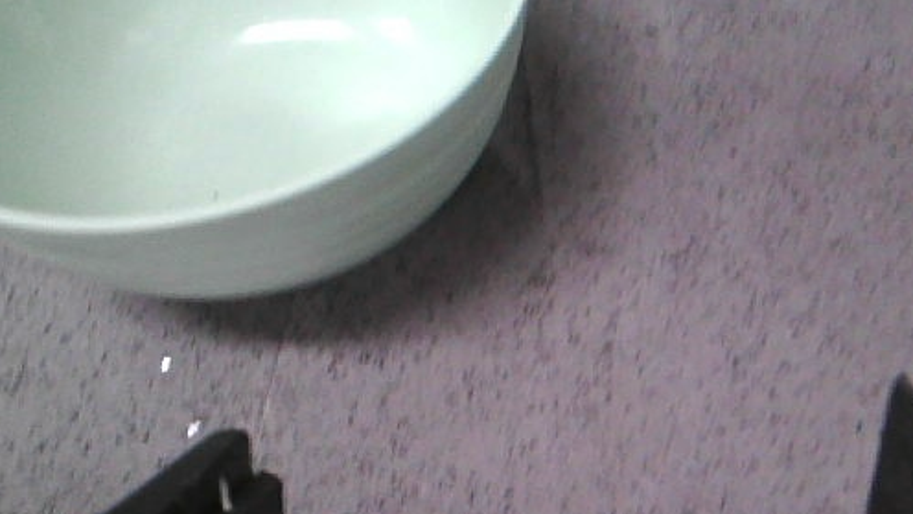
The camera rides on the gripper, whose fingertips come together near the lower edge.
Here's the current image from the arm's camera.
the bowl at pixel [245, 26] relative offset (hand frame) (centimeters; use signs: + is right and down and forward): -12.5, -2.4, 26.5
